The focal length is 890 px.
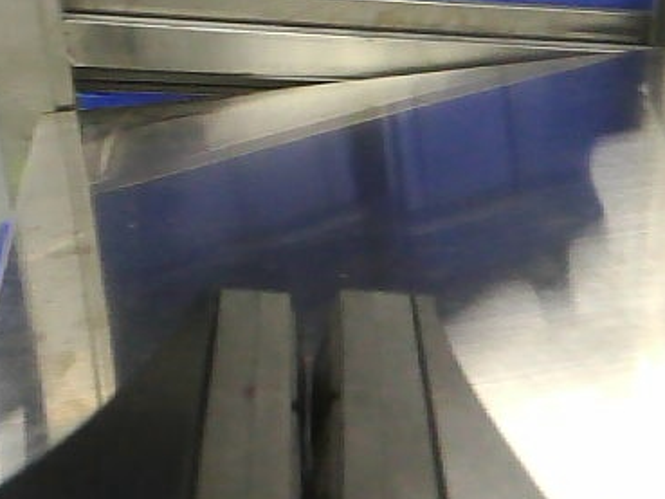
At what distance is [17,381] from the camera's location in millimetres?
375

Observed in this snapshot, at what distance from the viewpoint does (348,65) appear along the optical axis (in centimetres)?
77.2

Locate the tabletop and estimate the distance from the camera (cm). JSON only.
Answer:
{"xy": [543, 233], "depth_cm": 49.6}

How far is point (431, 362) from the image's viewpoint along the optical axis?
3.96 inches

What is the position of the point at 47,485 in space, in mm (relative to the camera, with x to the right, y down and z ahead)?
(-23, 19, 75)

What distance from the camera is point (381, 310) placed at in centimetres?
10.9

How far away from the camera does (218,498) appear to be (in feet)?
0.256

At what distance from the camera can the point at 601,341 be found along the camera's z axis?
402 mm

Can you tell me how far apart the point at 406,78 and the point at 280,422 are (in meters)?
0.712

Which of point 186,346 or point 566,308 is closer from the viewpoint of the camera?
point 186,346

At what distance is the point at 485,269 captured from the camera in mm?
460

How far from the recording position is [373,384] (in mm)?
95

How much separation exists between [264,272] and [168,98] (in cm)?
35.6

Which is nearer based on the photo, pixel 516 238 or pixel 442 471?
pixel 442 471

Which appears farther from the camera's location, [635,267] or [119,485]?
[635,267]

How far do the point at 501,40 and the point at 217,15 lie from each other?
0.864 feet

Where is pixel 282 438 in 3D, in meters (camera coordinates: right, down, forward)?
(-0.005, 0.018, 0.087)

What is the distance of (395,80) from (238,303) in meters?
0.683
